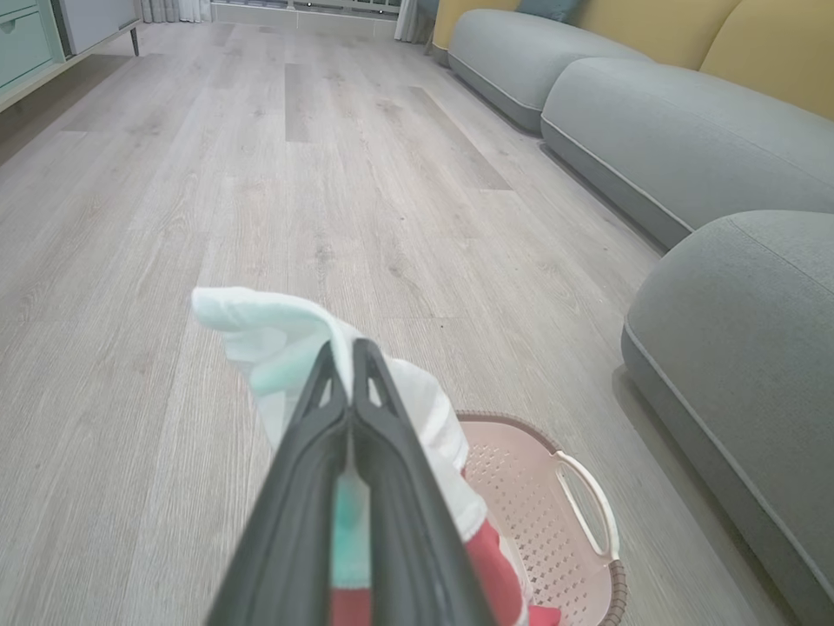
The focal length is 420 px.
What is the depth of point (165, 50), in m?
2.435
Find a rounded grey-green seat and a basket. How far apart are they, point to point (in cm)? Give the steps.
Rounded grey-green seat: at (772, 340), depth ~ 48.9 cm
Basket: at (518, 463), depth ~ 52.3 cm
Offset in the image plane ~ 33.8 cm
Depth offset = 52.3 - 48.9 = 3.4 cm
Straight-line distance = sqrt(offset in the image plane**2 + depth offset**2) = sqrt(33.8**2 + 3.4**2) = 34.0 cm
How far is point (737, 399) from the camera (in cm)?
52.8
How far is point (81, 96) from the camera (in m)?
1.707
